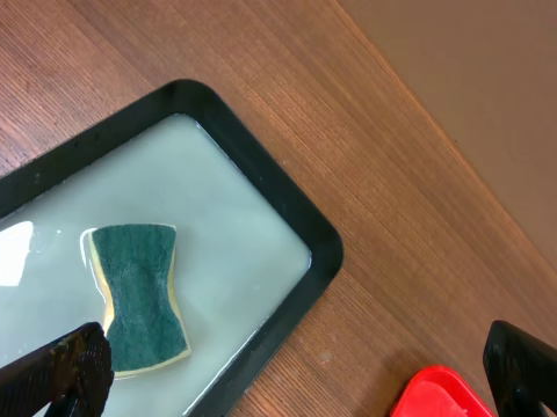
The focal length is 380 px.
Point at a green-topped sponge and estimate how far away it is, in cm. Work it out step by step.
Location: (132, 248)
Endpoints: (131, 224), (149, 369)
Size in pixels = sqrt((149 - 131)**2 + (369 - 224)**2) = 146 px
Physical size ~ 8.8 cm
Depth = focal length * physical size / size in pixels = 380 * 8.8 / 146 = 22.9 cm
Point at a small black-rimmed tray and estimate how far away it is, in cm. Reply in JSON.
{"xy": [170, 166], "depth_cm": 29.1}
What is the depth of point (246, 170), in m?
0.314
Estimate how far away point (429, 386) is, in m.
0.342
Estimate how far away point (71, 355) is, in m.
0.080
